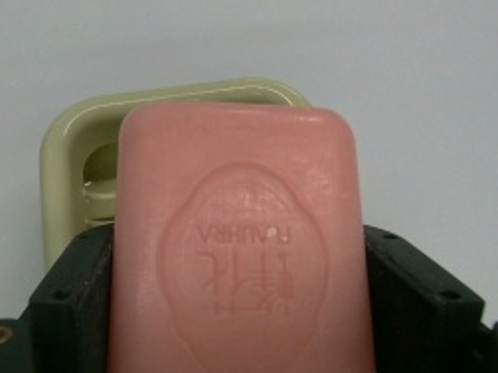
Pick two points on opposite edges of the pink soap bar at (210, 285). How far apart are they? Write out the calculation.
True span ≈ 4.6 cm
Edge pixels: (113, 285), (366, 285)
Span in pixels = 366 - 113 = 253 px
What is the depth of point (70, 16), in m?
0.187
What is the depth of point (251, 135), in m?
0.080
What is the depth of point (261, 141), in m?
0.080
